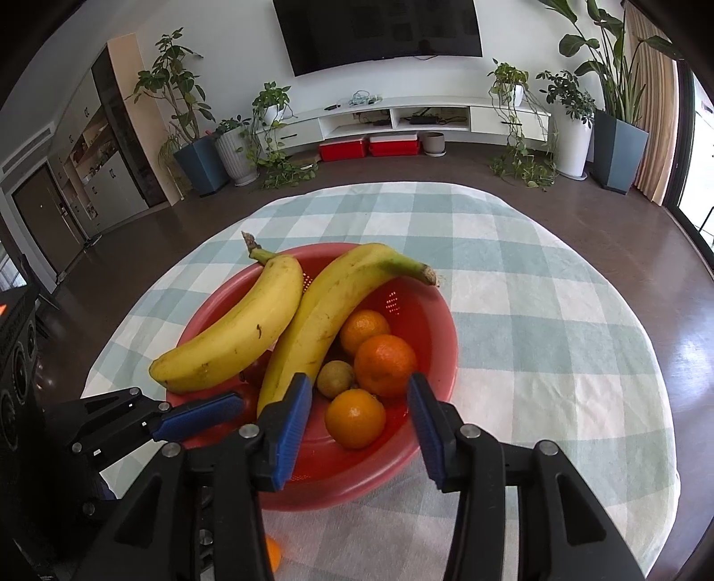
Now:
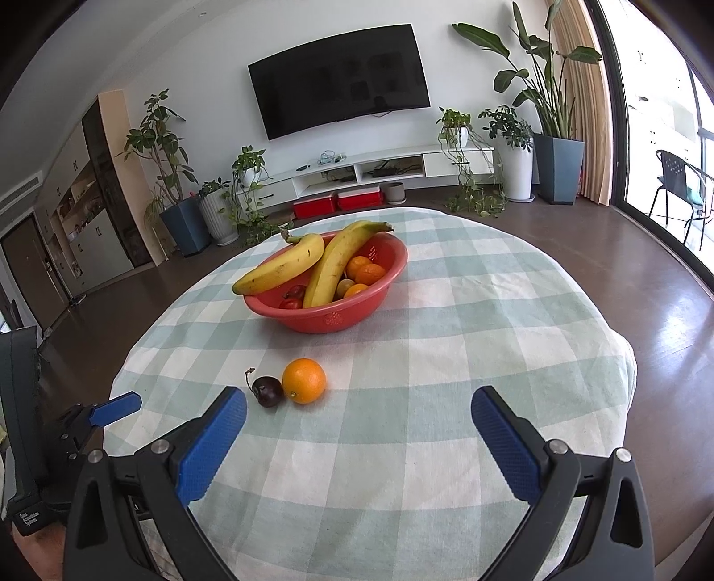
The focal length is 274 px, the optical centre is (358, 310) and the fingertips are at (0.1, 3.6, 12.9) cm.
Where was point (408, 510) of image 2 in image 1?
out of view
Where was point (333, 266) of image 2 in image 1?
[311, 343]
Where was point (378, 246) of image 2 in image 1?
[402, 295]
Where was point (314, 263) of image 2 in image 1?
[275, 340]
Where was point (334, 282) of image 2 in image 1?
[311, 373]
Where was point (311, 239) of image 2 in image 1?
[278, 279]
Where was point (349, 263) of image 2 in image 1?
[345, 326]
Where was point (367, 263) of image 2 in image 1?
[381, 330]
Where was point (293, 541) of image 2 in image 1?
out of view
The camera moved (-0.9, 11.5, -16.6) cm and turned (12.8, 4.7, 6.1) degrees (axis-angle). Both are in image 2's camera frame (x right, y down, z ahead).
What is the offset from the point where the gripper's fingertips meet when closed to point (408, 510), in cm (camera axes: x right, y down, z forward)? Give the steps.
Same point in image 1: out of view, so can't triangulate
Depth ≈ 14.3 cm
Right of the camera ≈ 3.3 cm
Down from the camera ≈ 13.2 cm
From the fingertips = (right, down, depth) - fingertips = (3.3, 13.2, 14.3) - (0.1, 3.6, 12.9) = (3.2, 9.6, 1.4) cm
Would closing now pinch that exact spot? no
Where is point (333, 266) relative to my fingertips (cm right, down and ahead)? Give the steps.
Same point in image 1: (311, 343)
Lens distortion: small
Corrected for the turn = (311, 343) rotated by (-12.8, -4.7, -6.1) degrees = (292, 416)
Parallax in y = 416 - 266 = 150 px
Pixels from centre = 416 - 310 = 106 px
Depth = (focal length * move down - pixels from centre * move ahead) / parallax = (274 * 11.5 - 106 * (-16.6)) / 150 = (3151 - (-1759.6)) / 150 = 4910.6 / 150 = 32.7 cm
Right of the camera = (x - centre x) * depth / focal length = (333 - 358) * 32.7 / 274 = -3.0 cm
Down from the camera = (y - centre y) * depth / focal length = (266 - 310) * 32.7 / 274 = -5.3 cm
From the fingertips = (right, down, depth) - fingertips = (-3.0, -5.3, 32.7) - (0.1, 3.6, 12.9) = (-3.1, -8.9, 19.8) cm
Would closing now pinch that exact spot? no
